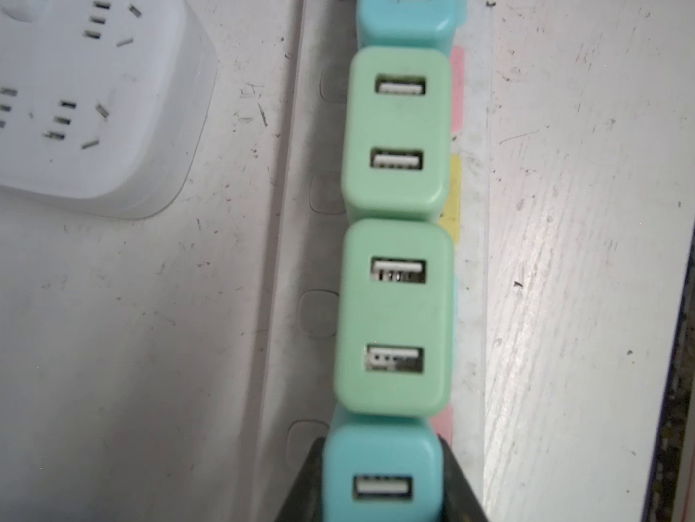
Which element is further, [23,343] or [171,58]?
[23,343]

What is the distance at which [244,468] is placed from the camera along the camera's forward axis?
14.5cm

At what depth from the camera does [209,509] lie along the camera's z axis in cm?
14.5

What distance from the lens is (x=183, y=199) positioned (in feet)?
0.540

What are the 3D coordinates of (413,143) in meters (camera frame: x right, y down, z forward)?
(0.016, -0.026, 0.077)

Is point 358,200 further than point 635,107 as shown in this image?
No

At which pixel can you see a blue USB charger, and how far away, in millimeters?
(384,456), 67 millimeters

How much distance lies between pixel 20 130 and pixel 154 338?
9.1 cm

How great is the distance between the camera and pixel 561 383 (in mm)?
135

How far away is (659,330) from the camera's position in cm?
13.3

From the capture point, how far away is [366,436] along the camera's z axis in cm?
6.8

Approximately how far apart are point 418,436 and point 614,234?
138 millimetres

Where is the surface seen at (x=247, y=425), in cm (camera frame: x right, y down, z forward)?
(-4.2, 6.6, 14.7)

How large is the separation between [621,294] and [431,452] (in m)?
0.128

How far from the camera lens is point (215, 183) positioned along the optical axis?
6.46 inches

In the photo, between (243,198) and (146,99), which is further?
(243,198)

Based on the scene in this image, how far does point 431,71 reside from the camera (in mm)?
80

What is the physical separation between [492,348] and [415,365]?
0.289 feet
